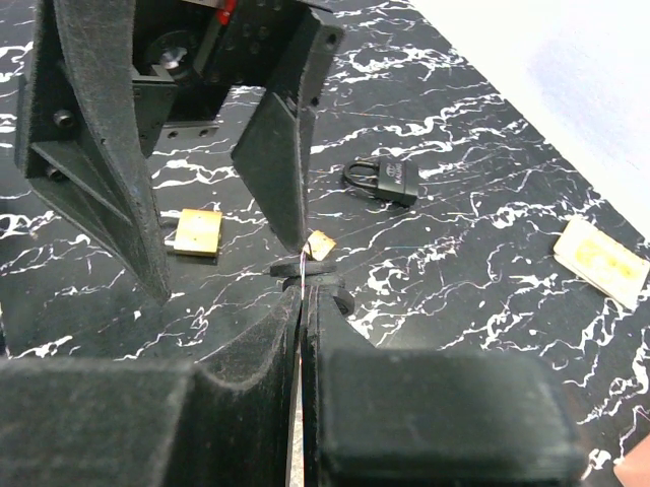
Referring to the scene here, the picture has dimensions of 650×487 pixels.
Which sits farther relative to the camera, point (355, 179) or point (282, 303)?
point (355, 179)

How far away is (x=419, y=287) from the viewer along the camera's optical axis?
419mm

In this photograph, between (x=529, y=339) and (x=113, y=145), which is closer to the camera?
(x=113, y=145)

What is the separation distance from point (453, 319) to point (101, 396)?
16.06 inches

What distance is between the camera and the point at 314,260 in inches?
15.85

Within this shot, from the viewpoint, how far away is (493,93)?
0.64m

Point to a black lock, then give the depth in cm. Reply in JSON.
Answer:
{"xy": [387, 182], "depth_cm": 45.6}

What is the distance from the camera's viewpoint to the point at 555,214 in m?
0.52

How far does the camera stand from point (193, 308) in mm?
361

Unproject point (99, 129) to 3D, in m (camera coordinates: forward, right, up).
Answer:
(0.134, -0.077, 0.040)

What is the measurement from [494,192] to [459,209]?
0.07 m

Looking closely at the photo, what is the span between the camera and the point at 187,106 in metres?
0.21

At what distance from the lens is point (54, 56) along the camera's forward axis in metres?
0.13

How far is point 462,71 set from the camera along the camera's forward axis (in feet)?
2.14

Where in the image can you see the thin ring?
(303,265)

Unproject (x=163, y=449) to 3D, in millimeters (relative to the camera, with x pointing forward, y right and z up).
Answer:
(31, -13, -16)

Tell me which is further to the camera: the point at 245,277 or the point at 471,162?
the point at 471,162

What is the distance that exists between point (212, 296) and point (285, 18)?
25.6 cm

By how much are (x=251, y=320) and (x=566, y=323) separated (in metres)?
0.34
